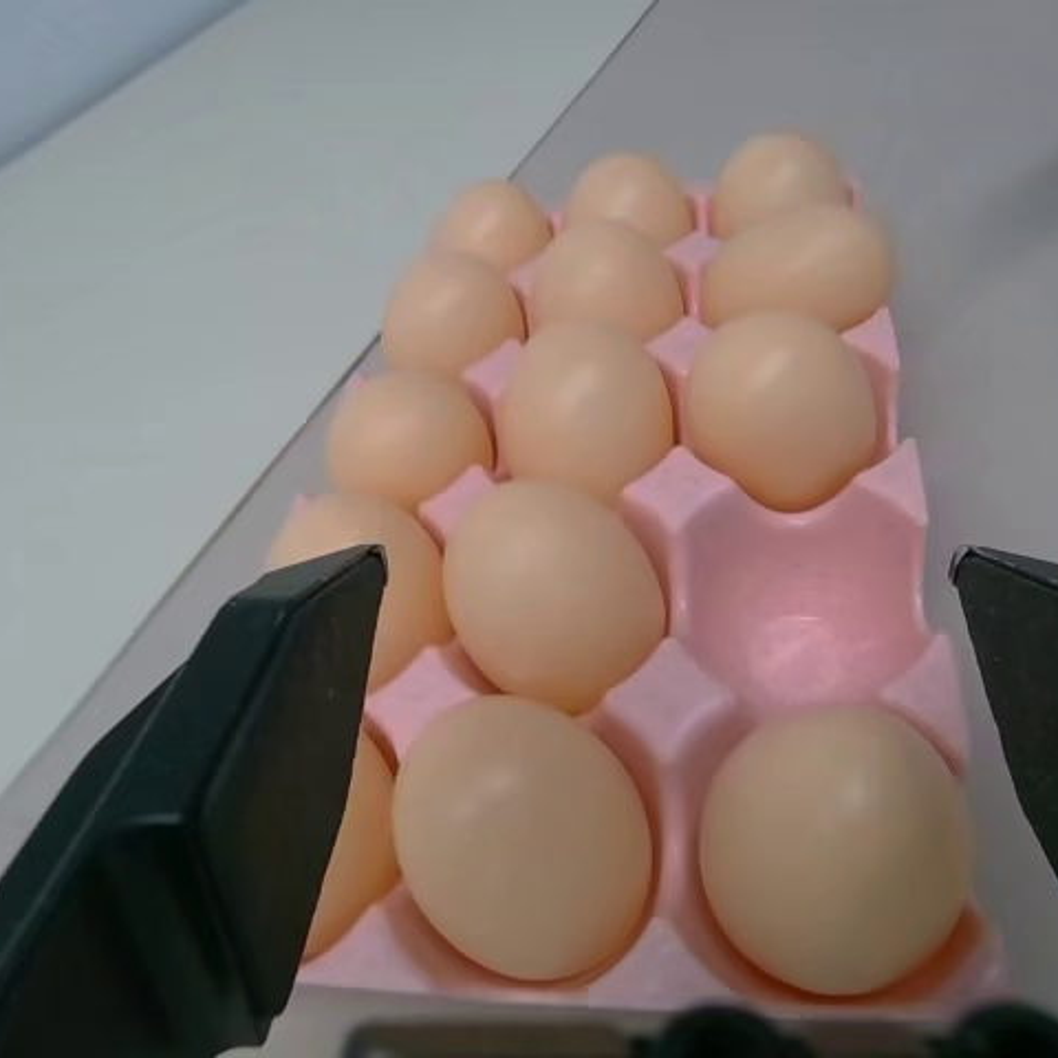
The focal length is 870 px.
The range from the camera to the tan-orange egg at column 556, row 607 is 14.9 cm.
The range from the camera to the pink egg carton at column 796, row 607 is 17.0 cm.
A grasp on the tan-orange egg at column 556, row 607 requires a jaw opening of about 3.7 cm.
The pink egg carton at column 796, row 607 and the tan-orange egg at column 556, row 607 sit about 5.1 cm from each other.
